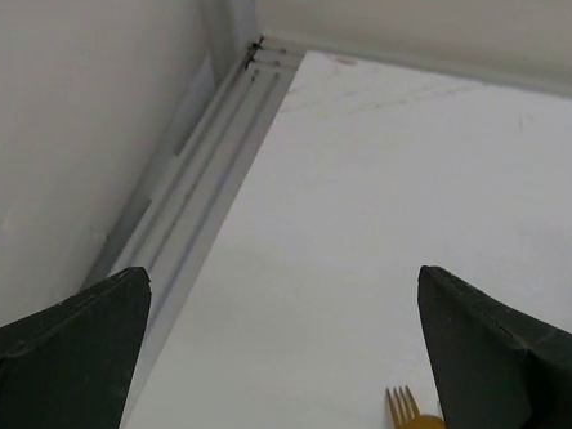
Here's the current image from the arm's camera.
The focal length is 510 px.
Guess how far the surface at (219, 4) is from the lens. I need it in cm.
75.4
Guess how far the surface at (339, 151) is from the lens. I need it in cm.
59.2
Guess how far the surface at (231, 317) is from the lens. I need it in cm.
47.6
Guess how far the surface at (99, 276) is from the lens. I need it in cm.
58.1
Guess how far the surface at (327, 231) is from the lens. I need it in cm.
52.8
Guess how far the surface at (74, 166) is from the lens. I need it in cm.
51.3
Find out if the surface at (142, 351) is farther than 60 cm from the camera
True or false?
false
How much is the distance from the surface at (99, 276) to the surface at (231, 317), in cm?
19.5
